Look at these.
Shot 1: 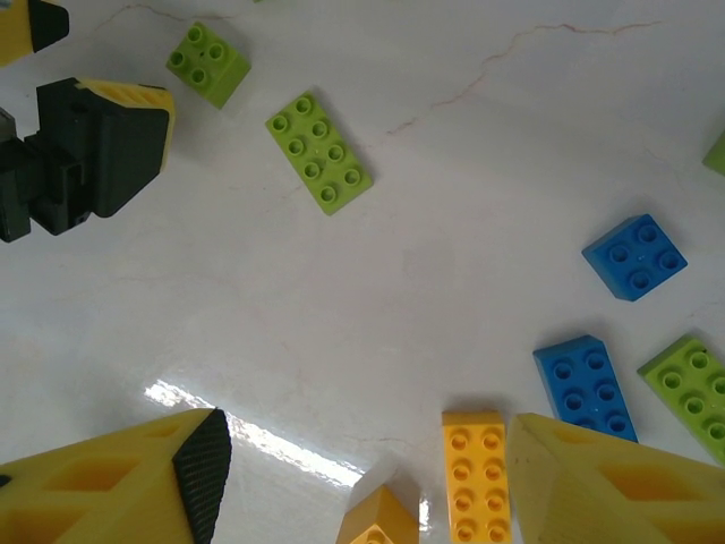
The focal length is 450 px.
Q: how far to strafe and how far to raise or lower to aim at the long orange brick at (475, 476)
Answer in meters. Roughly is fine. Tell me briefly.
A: Shift it 0.06 m right and 0.13 m down.
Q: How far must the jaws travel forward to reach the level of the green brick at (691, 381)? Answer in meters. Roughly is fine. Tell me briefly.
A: Something like 0.11 m.
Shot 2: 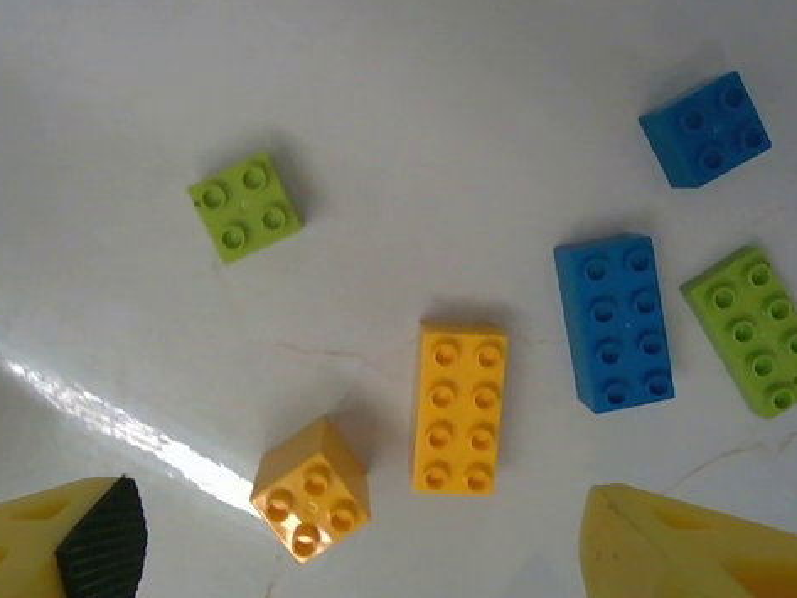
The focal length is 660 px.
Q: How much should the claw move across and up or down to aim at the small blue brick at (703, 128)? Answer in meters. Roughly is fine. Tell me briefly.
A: The move is 0.12 m right and 0.01 m up.
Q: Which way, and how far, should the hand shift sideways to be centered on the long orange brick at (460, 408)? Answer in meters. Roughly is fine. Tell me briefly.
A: Should be 0.04 m right.
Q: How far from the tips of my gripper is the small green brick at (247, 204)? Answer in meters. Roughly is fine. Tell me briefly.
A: It's 0.16 m.
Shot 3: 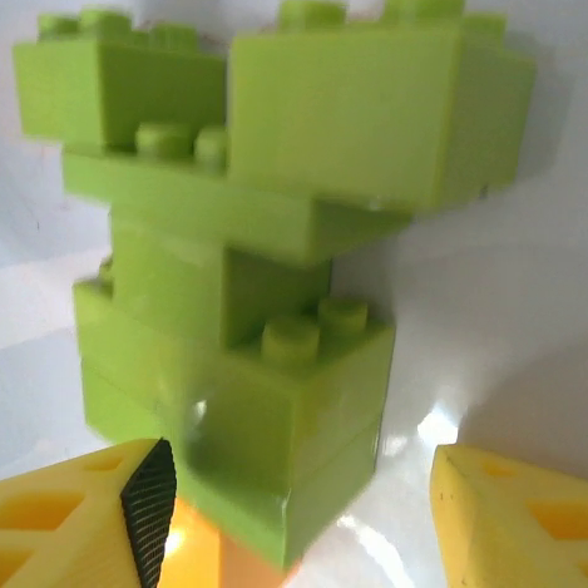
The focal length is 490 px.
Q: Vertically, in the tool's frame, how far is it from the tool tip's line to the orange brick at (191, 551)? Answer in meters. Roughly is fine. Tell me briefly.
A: About 0.02 m down.
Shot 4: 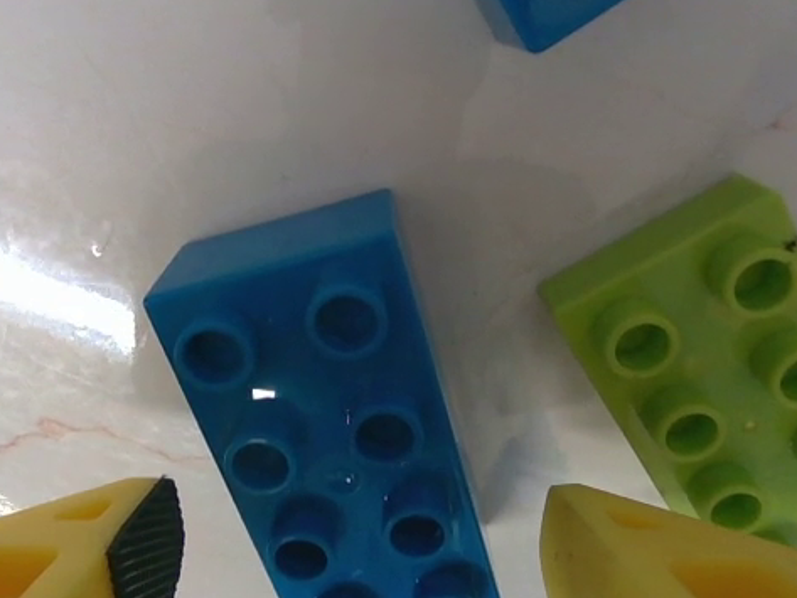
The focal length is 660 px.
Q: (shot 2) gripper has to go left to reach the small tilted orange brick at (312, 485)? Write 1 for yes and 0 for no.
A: 1
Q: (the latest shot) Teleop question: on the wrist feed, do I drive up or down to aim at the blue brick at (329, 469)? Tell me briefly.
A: Go up.
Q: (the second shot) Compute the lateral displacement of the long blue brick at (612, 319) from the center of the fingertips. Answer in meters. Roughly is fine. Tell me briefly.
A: Roughly 0.09 m right for the long blue brick at (612, 319).
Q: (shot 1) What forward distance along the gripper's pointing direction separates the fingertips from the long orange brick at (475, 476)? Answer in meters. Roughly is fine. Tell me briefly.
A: Roughly 0.09 m.
